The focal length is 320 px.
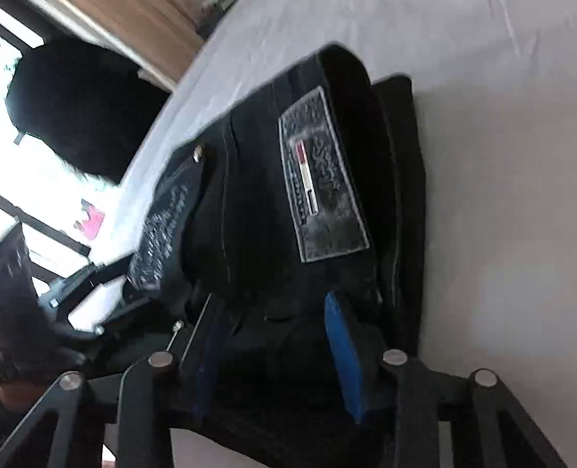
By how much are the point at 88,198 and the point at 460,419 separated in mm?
3047

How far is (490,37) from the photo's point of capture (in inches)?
6.67

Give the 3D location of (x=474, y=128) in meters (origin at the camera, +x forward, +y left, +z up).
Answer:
(0.151, -0.106, 0.058)

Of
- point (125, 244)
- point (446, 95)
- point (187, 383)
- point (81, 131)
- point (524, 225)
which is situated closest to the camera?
point (187, 383)

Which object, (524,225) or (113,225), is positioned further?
(113,225)

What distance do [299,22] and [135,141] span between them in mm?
943

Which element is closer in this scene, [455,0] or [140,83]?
[455,0]

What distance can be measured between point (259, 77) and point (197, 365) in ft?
1.263

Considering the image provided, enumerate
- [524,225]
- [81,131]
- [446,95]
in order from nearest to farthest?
[524,225], [446,95], [81,131]

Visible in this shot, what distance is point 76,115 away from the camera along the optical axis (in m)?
0.968

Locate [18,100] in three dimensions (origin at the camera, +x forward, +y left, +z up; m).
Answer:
(0.829, 1.057, 0.511)

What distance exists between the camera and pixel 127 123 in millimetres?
1098

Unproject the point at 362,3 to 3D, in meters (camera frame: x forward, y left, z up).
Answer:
(0.320, -0.098, 0.290)

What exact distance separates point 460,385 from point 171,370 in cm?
7.9

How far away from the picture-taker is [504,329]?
10.3 centimetres

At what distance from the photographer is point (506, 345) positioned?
0.099 metres

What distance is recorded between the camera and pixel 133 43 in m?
1.399

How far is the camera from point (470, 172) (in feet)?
0.468

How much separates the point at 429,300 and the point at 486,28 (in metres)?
0.215

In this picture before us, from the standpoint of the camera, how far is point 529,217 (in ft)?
0.372

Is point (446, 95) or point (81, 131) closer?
point (446, 95)

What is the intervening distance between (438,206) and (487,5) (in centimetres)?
21.1

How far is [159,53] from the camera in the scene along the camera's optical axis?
5.043 ft
